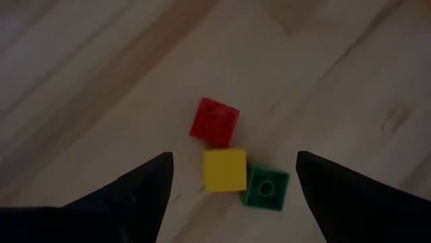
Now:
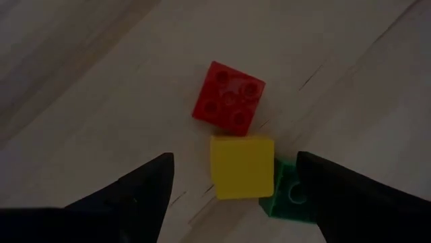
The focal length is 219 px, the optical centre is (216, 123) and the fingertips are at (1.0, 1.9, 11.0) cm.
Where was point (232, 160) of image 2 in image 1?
[217, 164]
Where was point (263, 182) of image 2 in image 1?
[239, 180]
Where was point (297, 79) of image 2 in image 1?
[264, 107]
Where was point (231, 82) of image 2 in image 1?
[216, 111]
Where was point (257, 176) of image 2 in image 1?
[234, 175]
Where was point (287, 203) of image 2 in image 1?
[258, 195]
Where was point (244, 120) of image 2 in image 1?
[225, 136]
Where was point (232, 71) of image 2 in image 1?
[217, 104]
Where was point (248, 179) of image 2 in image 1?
[228, 177]
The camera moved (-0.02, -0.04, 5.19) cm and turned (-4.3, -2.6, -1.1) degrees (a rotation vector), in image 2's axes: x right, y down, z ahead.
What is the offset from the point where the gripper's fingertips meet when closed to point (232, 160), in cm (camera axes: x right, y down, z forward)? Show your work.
Same point in image 1: (217, 164)
Lens distortion: small
Corrected for the turn = (217, 164) rotated by (4.3, 2.6, 1.1) degrees = (226, 147)
Shift in y = 147 - 160 = -13 px
Pixels from centre = 147 - 123 = 24 px
Depth = (focal length × move down - pixels from centre × move ahead) / shift = (219 × (-0.04) - 24 × 5.19) / (-13) = (-8.76 - 124.56) / (-13) = -133.32 / (-13) = 10.3 cm
Right of the camera = (x - centre x) × depth / focal length = (232 - 216) × 10.3 / 219 = 0.8 cm
Down from the camera = (y - centre y) × depth / focal length = (160 - 123) × 10.3 / 219 = 1.7 cm
Offset = (right, down, depth) - fingertips = (0.8, 1.7, 10.3) - (1.0, 1.9, 11.0) = (-0.2, -0.2, -0.7) cm
If I closed now, would that point be between the fingertips? yes
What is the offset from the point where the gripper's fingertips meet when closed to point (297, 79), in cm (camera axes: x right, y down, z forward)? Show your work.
Same point in image 1: (264, 107)
Lens distortion: small
Corrected for the turn = (264, 107) rotated by (4.3, 2.6, 1.1) degrees = (275, 91)
Shift in x = 275 - 297 = -22 px
Pixels from centre = 275 - 216 = 59 px
Depth = (focal length × move right - pixels from centre × move ahead) / shift = (219 × (-0.02) - 59 × 5.19) / (-22) = (-4.38 - 306.21) / (-22) = -310.59 / (-22) = 14.1 cm
Right of the camera = (x - centre x) × depth / focal length = (297 - 216) × 14.1 / 219 = 5.2 cm
Down from the camera = (y - centre y) × depth / focal length = (79 - 123) × 14.1 / 219 = -2.8 cm
Offset = (right, down, depth) - fingertips = (5.2, -2.8, 14.1) - (1.0, 1.9, 11.0) = (4.2, -4.7, 3.1) cm
If I closed now, would that point be between the fingertips? no
